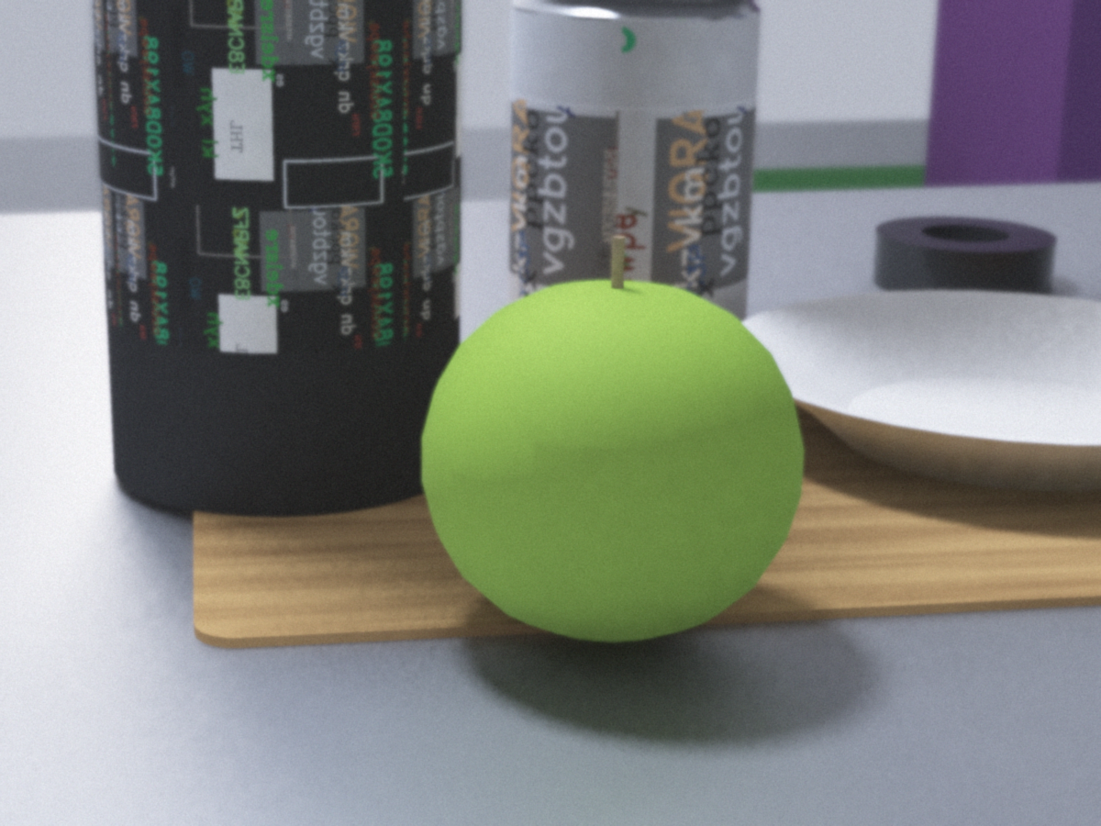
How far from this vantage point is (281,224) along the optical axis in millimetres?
446

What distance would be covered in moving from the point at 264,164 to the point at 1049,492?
20.9cm

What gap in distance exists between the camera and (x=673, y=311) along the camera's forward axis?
38.0cm

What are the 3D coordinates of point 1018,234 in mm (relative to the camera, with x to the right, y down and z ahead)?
(171, -65, 723)

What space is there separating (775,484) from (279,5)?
0.507ft

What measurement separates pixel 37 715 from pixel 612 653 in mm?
112

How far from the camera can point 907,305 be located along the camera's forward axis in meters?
0.601

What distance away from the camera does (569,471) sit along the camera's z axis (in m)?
0.363

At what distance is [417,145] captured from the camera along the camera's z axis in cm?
45.8

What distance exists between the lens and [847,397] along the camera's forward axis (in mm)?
556

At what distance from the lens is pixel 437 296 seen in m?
0.475

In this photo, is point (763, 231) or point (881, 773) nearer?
point (881, 773)

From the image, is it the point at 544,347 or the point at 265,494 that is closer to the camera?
the point at 544,347

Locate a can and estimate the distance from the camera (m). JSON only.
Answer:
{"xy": [633, 144], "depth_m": 0.562}

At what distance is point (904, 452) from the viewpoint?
0.498 meters

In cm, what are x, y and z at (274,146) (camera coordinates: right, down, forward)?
(-6.1, -5.9, 44.1)

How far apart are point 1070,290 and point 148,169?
0.391 meters
